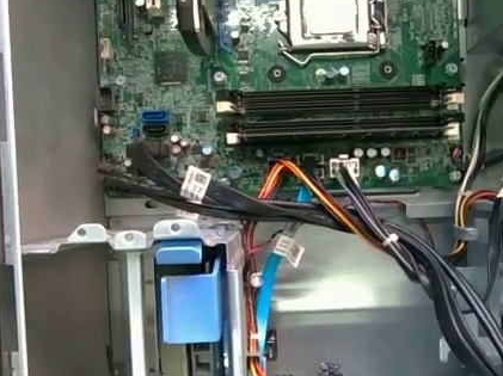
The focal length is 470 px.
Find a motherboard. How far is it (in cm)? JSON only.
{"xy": [264, 41], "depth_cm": 31.9}
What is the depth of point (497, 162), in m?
0.33
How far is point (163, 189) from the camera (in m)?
0.27
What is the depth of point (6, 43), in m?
0.17
